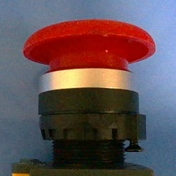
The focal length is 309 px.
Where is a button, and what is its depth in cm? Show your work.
Position in the image: (89, 43)
Edges: (25, 45), (154, 44)
Apparent size = √((154 − 25)² + (45 − 44)²) = 129 px
Physical size ≈ 3.6 cm
Depth = focal length × physical size ÷ apparent size = 309 × 3.6 ÷ 129 = 8.6 cm
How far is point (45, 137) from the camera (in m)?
0.086
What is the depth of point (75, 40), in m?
0.081
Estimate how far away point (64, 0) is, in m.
0.124
